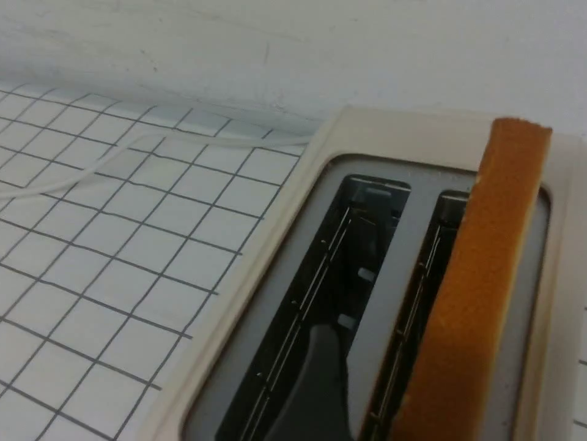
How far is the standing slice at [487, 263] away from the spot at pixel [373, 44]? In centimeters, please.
approximately 31.9 cm
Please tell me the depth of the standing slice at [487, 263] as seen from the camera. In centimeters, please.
approximately 14.1 cm
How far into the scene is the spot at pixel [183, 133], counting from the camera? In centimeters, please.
approximately 56.5 cm
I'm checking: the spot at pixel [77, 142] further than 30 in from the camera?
no
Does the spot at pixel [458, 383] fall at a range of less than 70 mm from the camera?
no
